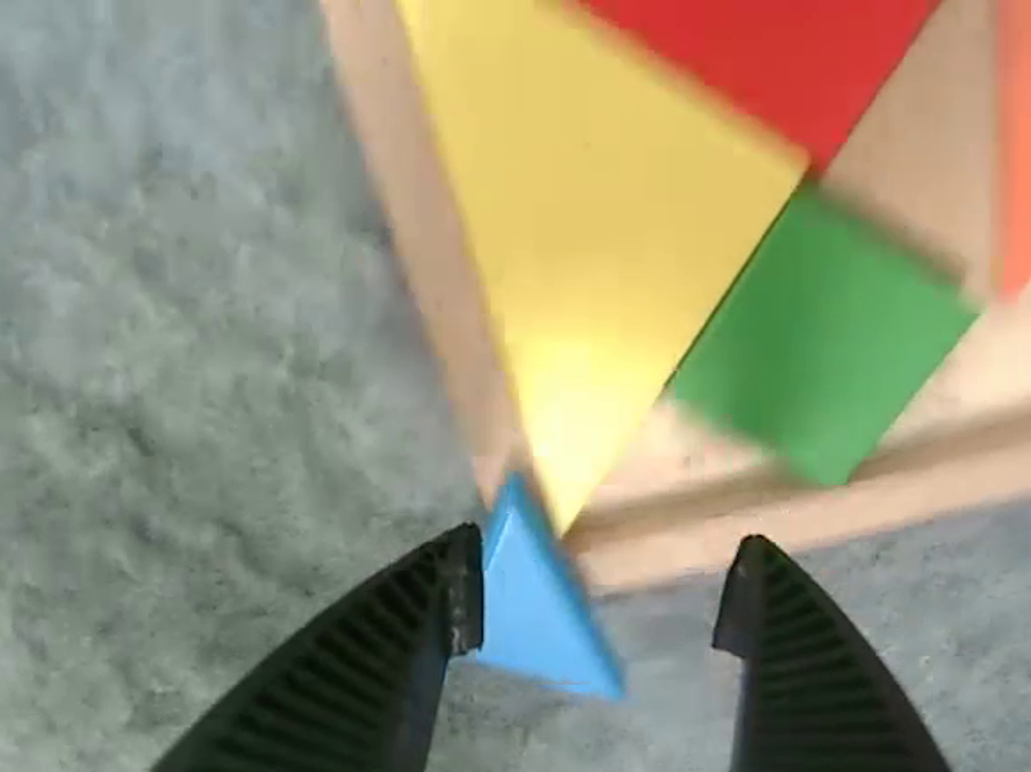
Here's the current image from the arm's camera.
To fit around the green square, the fingers should spread 0.03 m.
Of the two, the green square and the blue triangle, the farther is the blue triangle.
